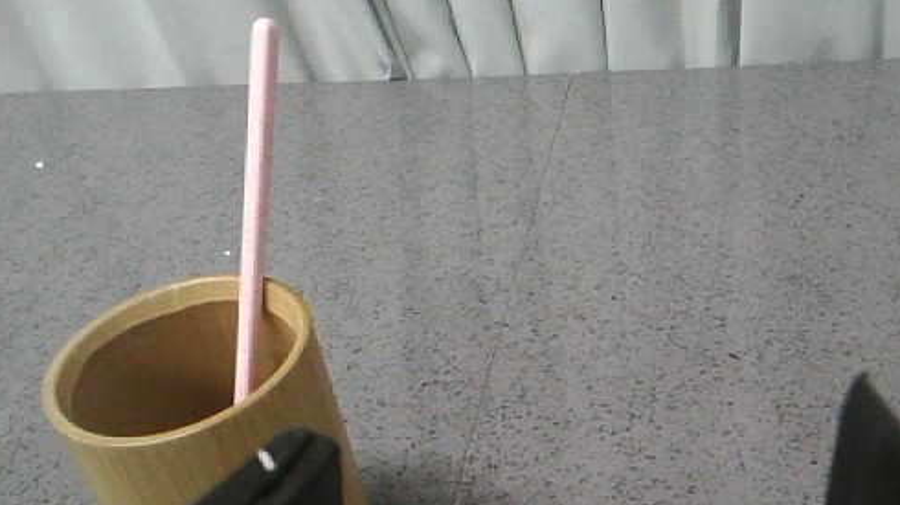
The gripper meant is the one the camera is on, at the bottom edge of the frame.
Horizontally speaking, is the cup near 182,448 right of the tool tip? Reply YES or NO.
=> NO
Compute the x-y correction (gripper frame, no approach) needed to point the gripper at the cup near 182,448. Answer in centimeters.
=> 11.2 cm left / 7.7 cm down.
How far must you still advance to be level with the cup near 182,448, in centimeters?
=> 12.4 cm forward.
